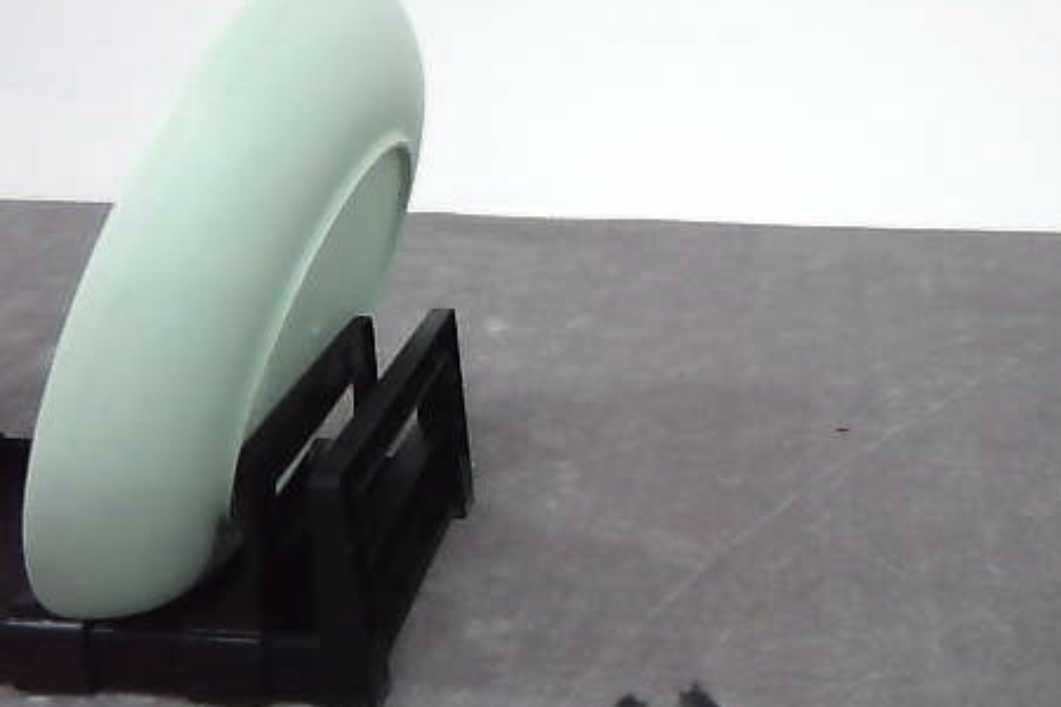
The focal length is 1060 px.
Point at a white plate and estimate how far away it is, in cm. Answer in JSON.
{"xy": [251, 232], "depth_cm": 22.6}
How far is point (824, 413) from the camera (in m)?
0.46
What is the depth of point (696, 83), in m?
0.65
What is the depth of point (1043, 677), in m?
0.32
